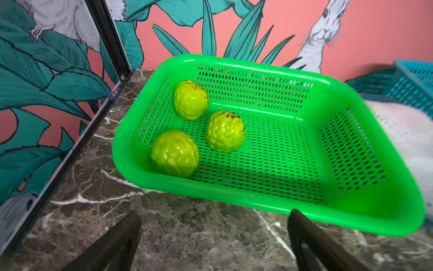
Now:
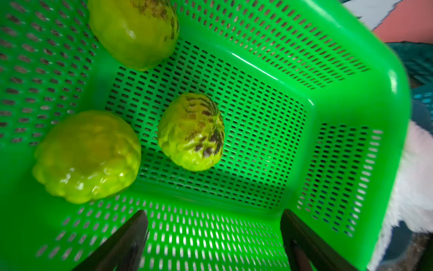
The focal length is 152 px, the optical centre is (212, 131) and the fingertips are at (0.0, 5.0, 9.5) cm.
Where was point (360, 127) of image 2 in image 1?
[338, 113]
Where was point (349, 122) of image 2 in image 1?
[331, 116]
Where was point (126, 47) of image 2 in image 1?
[190, 101]
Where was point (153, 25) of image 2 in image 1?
[200, 92]
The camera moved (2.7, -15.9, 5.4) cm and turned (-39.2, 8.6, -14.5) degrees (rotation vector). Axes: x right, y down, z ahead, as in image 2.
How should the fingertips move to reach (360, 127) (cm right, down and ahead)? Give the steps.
Same point in image 1: (338, 113)
Lens distortion: small
Corrected for the turn = (338, 113) rotated by (39.2, -8.6, 14.5) degrees = (346, 31)
Disparity in y = 31 - 127 = -96 px
Pixels from centre = 31 - 131 = -100 px
Depth = (focal length * move down - pixels from centre * move ahead) / disparity = (152 * (-15.9) - (-100) * 5.4) / (-96) = (-2416.8 - (-540)) / (-96) = -1876.8 / (-96) = 19.6 cm
Right of the camera = (x - centre x) * depth / focal length = (360 - 212) * 19.6 / 152 = 19.1 cm
Down from the camera = (y - centre y) * depth / focal length = (127 - 131) * 19.6 / 152 = -0.5 cm
Offset = (right, down, depth) - fingertips = (19.1, -0.5, 19.6) - (0.0, 5.0, 9.5) = (19.1, -5.5, 10.1) cm
Between the fingers? no
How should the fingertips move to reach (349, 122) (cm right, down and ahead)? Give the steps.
Same point in image 1: (331, 116)
Lens distortion: small
Corrected for the turn = (331, 116) rotated by (39.2, -8.6, 14.5) degrees = (337, 32)
Disparity in y = 32 - 122 = -90 px
Pixels from centre = 32 - 131 = -99 px
Depth = (focal length * move down - pixels from centre * move ahead) / disparity = (152 * (-15.9) - (-99) * 5.4) / (-90) = (-2416.8 - (-534.6)) / (-90) = -1882.2 / (-90) = 20.9 cm
Right of the camera ≈ 18.9 cm
Down from the camera ≈ -1.1 cm
Offset = (right, down, depth) - fingertips = (18.9, -1.1, 20.9) - (0.0, 5.0, 9.5) = (18.9, -6.1, 11.4) cm
Between the fingers? no
